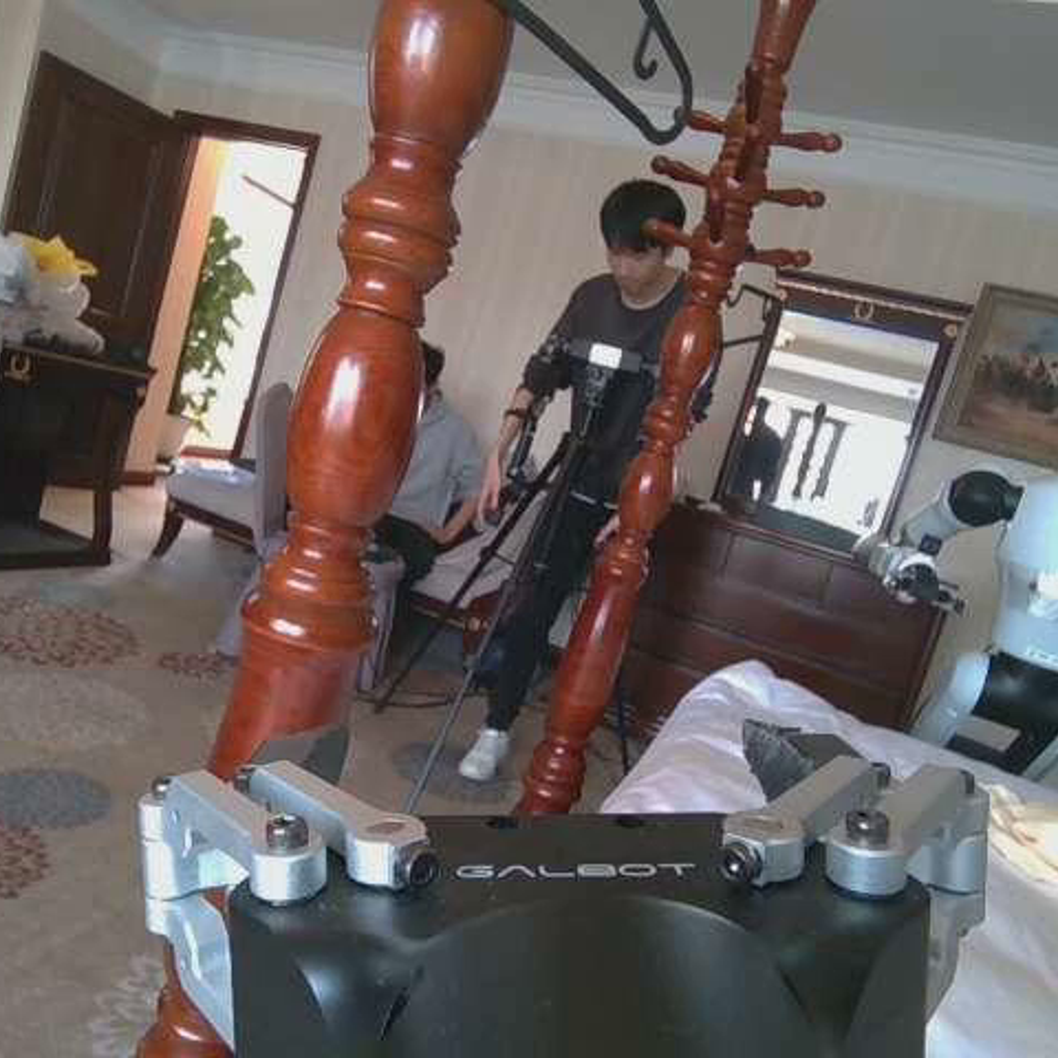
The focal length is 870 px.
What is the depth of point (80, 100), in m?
4.131
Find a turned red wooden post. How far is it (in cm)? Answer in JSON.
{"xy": [437, 49], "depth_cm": 49.5}
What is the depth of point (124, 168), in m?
4.424
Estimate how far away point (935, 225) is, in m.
3.358
